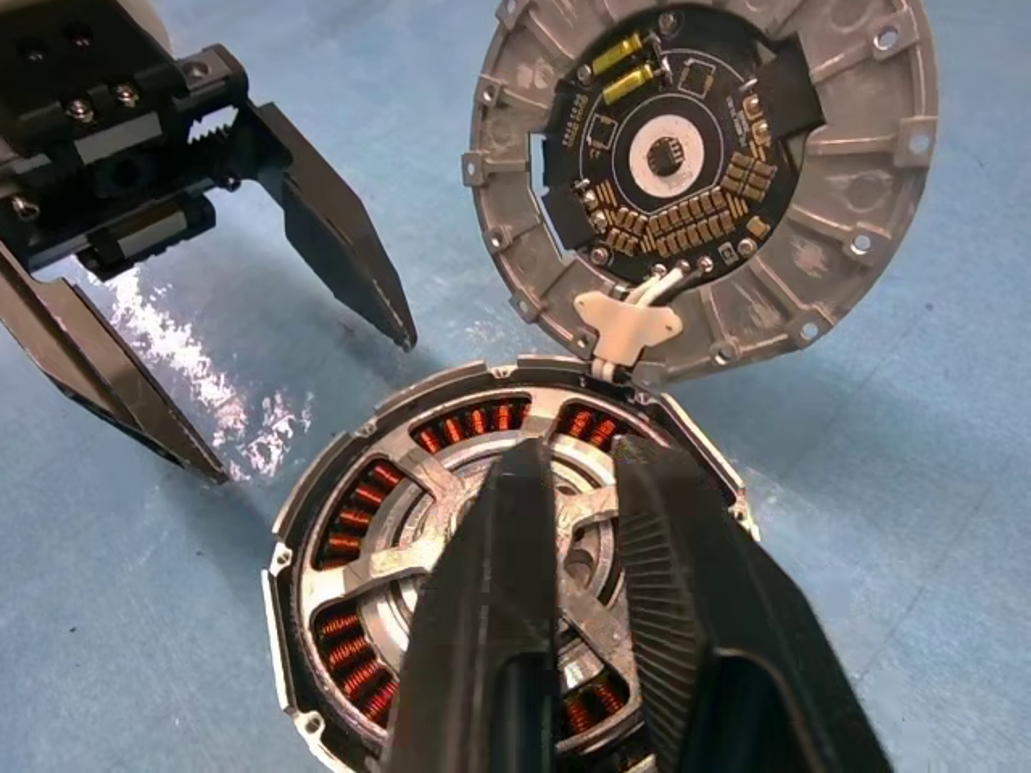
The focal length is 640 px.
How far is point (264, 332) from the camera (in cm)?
23.7
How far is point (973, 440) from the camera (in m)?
0.154
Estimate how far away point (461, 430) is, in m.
0.150
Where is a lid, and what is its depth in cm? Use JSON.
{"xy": [732, 160], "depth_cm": 12.5}
